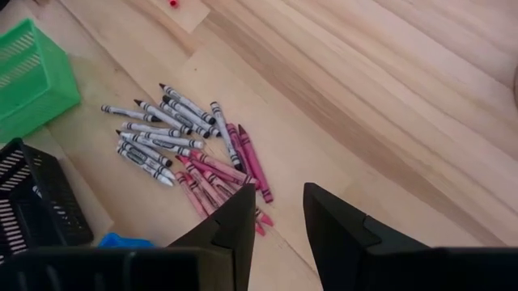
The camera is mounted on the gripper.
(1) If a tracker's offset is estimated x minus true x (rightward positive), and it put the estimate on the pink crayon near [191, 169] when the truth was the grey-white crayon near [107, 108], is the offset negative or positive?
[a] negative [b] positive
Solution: [b] positive
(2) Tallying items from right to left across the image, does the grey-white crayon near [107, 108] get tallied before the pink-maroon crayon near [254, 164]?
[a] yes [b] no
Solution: [b] no
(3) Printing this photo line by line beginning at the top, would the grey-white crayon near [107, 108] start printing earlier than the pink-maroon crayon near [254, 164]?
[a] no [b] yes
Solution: [b] yes
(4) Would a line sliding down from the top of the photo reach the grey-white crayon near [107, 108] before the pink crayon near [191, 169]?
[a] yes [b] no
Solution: [a] yes
